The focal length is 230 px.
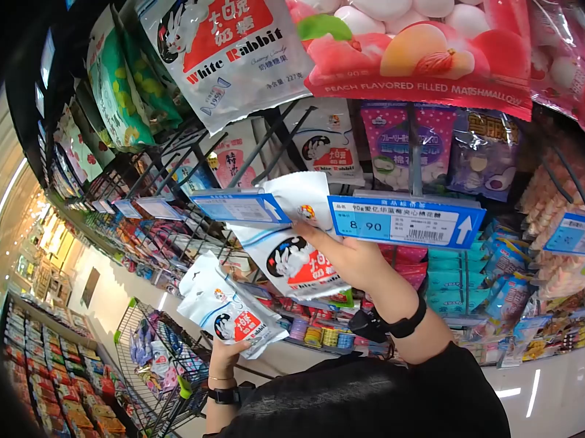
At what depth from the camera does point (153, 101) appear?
0.195 meters

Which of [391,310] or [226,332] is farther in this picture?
[226,332]

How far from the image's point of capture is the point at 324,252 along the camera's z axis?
0.227m

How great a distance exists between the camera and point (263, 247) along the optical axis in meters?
0.243

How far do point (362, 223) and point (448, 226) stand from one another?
59 millimetres

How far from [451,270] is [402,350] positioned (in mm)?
205

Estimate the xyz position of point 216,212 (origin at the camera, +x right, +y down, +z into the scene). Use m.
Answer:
(-0.073, -0.006, 0.206)

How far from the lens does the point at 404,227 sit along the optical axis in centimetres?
13.3

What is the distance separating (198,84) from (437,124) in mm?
300

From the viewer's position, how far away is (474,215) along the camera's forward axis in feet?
0.329

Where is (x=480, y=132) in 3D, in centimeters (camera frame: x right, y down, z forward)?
(30.4, -15.0, 25.3)

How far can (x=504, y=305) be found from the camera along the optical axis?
0.926 ft

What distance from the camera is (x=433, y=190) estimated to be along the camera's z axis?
0.338 metres

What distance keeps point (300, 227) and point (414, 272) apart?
30.0cm

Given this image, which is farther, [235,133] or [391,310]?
[235,133]

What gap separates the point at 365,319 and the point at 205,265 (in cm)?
28.3

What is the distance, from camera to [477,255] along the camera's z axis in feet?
1.177

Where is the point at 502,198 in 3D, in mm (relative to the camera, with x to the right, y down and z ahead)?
(414, -47, 300)

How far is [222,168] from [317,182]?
27.4 centimetres

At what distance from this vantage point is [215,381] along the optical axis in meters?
0.357
